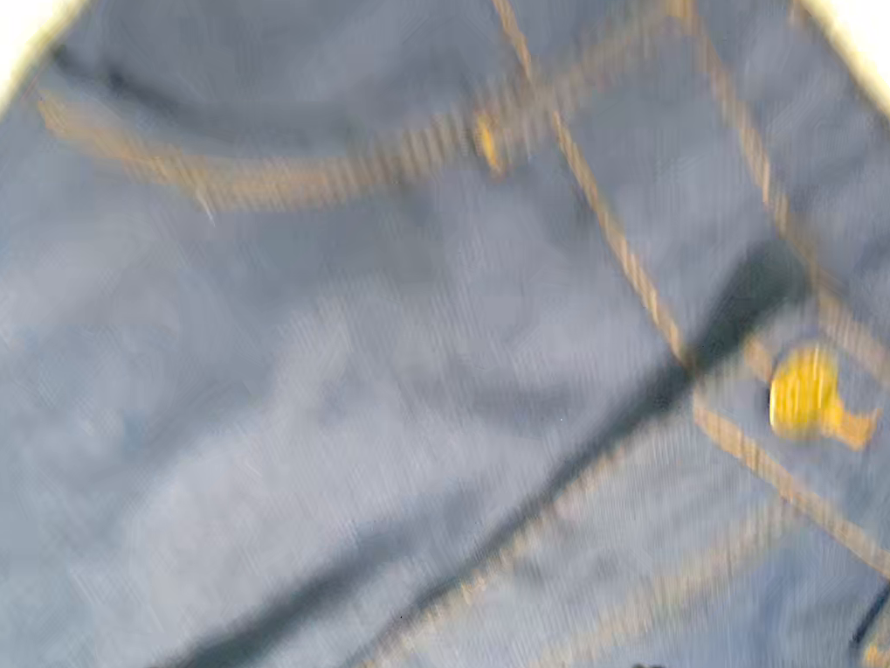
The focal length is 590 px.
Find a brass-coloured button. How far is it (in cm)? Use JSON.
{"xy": [799, 393], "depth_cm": 16.9}
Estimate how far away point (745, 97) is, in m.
0.158
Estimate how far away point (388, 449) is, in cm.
19.3
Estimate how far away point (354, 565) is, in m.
0.203
